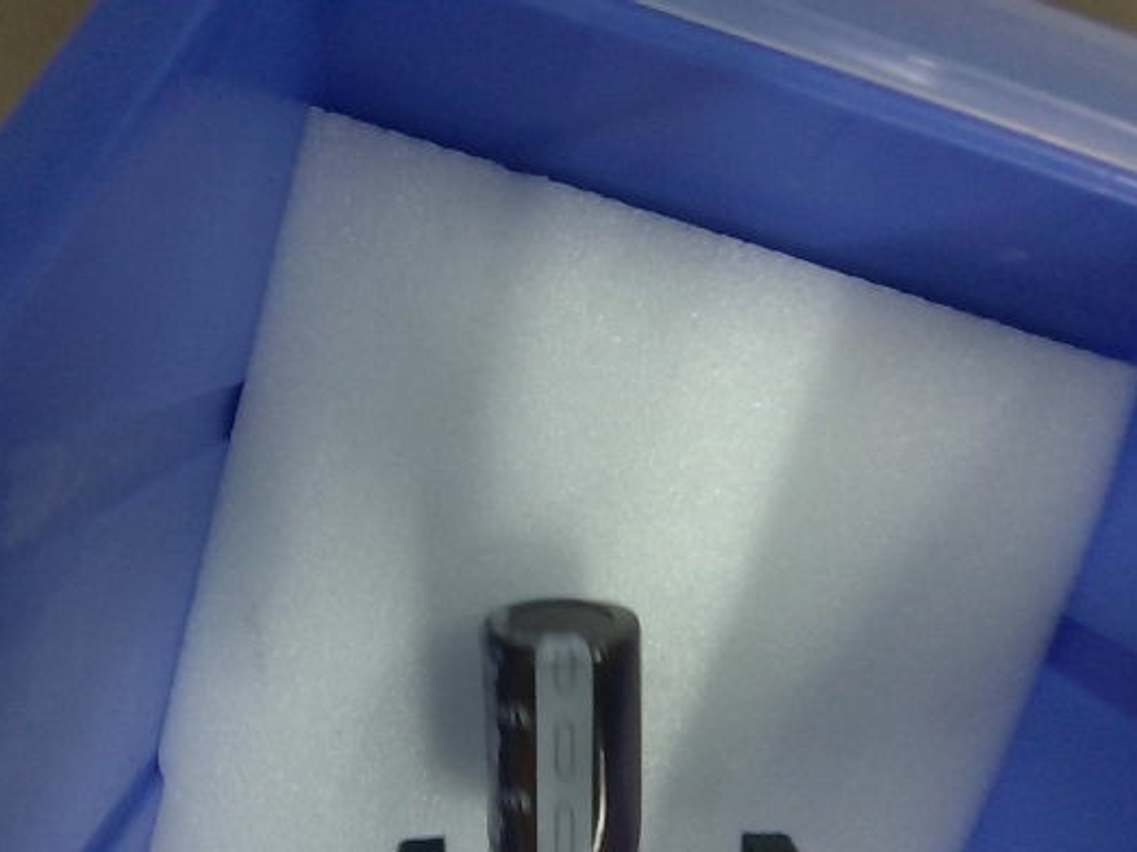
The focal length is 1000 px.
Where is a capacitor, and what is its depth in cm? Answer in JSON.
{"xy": [559, 657], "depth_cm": 18.8}
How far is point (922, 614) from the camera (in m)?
0.235
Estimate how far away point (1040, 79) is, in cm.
16.0
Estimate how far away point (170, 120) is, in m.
0.133
